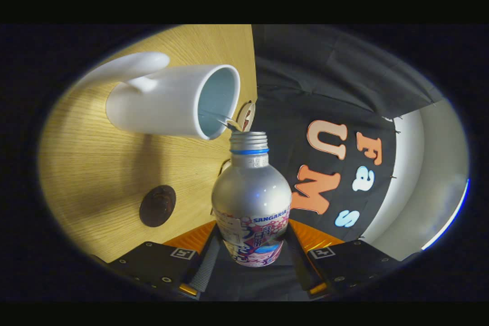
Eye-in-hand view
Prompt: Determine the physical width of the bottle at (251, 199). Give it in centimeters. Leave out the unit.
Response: 6.3

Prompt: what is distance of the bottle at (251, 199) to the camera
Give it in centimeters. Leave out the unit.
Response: 9.7

